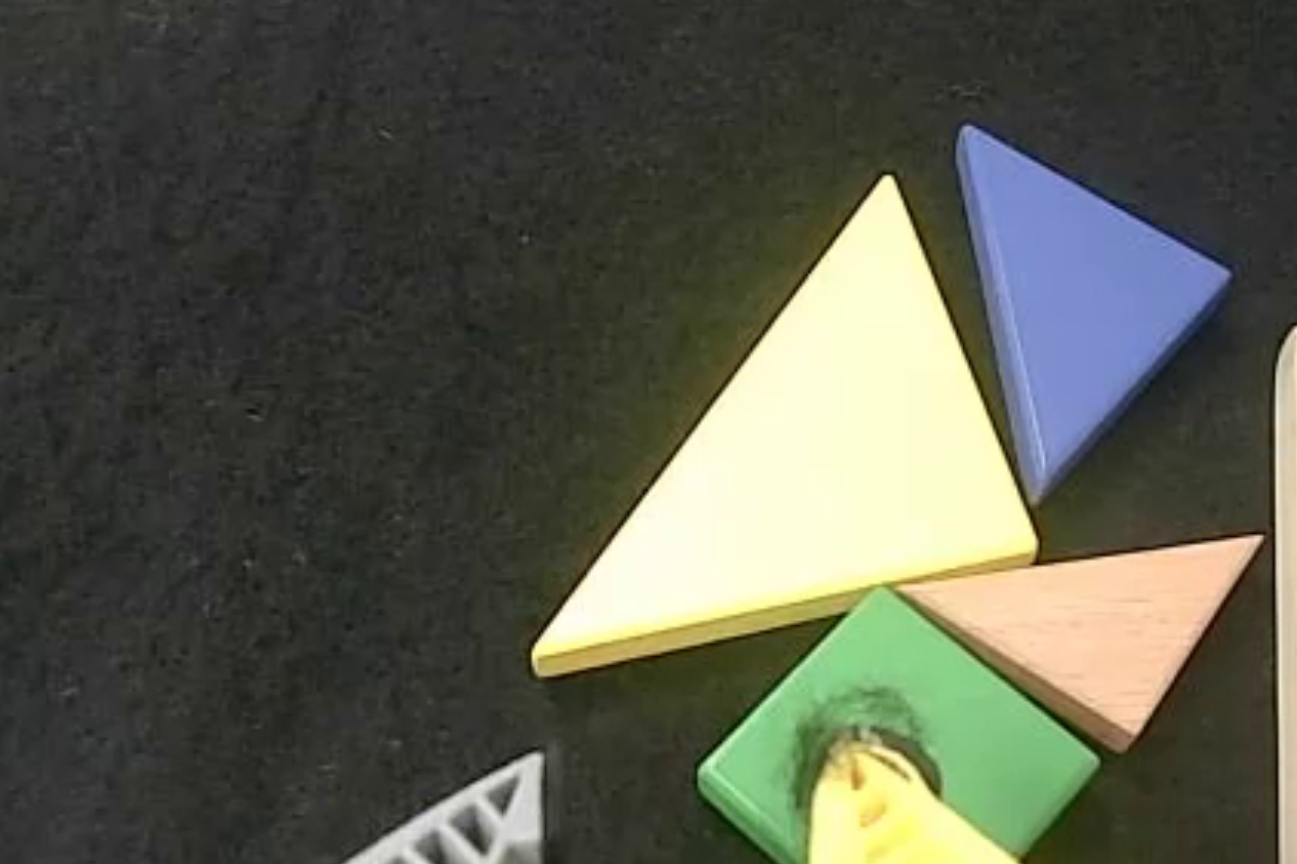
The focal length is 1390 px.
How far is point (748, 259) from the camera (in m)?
0.215
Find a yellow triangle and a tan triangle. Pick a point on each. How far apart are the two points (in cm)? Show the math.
Yellow triangle: pixel (840, 468), depth ≈ 18.8 cm
Tan triangle: pixel (1095, 638), depth ≈ 17.7 cm
Difference in the image plane ≈ 3.8 cm
Depth difference = 18.8 − 17.7 = 1.1 cm
Distance = √(difference in the image plane² + depth difference²) = √(3.8² + 1.1²) = 4.0 cm
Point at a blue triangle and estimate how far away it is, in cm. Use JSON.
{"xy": [1095, 293], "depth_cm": 20.0}
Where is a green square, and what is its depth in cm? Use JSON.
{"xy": [889, 668], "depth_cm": 17.2}
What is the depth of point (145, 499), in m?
0.201
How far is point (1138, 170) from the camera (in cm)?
22.0
